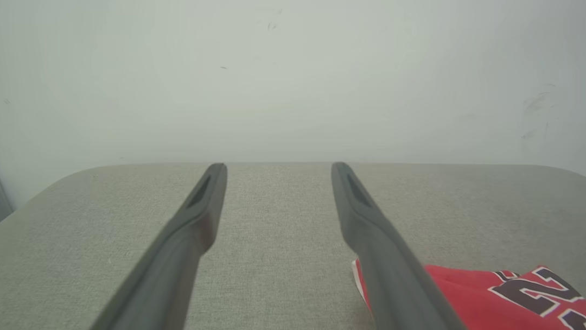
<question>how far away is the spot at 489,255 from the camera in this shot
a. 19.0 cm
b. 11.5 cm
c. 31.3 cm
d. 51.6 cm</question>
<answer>c.</answer>
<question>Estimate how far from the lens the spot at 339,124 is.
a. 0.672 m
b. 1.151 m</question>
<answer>a.</answer>
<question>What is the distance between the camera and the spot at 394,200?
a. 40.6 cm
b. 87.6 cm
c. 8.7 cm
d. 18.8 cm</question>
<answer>a.</answer>
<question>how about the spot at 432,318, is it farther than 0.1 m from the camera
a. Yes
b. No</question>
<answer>b.</answer>
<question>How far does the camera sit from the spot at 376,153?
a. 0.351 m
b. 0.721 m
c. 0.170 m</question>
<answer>b.</answer>
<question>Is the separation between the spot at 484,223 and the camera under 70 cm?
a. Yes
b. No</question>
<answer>a.</answer>
